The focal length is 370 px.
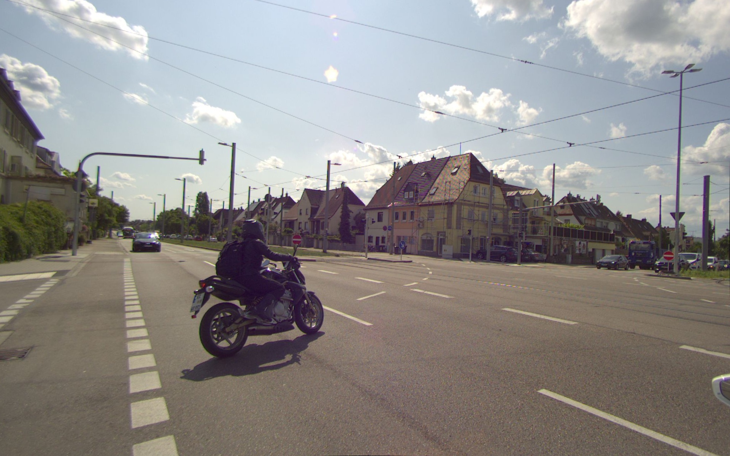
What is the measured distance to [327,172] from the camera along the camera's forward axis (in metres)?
36.5

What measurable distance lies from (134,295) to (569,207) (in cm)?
6972

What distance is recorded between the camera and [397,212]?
50993 millimetres

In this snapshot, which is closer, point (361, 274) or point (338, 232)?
point (361, 274)

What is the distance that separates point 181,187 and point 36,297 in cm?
4873

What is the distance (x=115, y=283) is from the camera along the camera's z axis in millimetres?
9785

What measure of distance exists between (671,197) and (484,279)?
22171 mm

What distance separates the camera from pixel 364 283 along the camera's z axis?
10.5 metres

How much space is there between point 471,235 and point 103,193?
179 feet

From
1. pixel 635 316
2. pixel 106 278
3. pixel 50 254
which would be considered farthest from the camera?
pixel 50 254

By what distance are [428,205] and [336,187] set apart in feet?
101

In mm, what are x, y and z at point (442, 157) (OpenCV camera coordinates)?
(10142, -9567, 50939)

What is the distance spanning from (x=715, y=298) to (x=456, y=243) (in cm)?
3183

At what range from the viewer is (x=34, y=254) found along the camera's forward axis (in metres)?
16.0

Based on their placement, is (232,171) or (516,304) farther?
(232,171)

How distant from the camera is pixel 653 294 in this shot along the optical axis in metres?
11.9

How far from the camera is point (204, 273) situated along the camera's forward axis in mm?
4196

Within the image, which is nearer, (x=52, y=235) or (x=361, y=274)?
(x=361, y=274)

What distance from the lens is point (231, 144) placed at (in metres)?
31.2

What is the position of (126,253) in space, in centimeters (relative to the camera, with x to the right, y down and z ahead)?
(-1287, 117, 1997)

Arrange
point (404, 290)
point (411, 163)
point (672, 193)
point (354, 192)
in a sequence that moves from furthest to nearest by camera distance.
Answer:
point (354, 192) > point (411, 163) > point (672, 193) > point (404, 290)

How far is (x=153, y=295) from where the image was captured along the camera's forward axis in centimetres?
819

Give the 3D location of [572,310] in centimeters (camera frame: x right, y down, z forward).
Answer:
(432, 162, 791)
